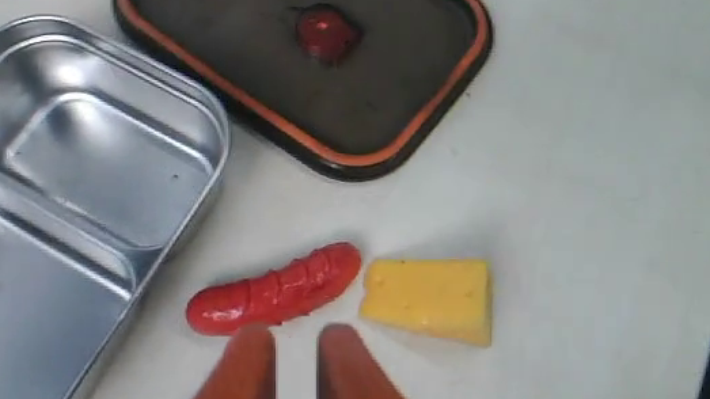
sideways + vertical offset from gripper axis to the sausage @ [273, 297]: left by 0.9 centimetres, then down by 9.2 centimetres
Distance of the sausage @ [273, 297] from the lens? roughly 33.5 centimetres
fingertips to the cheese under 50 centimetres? yep
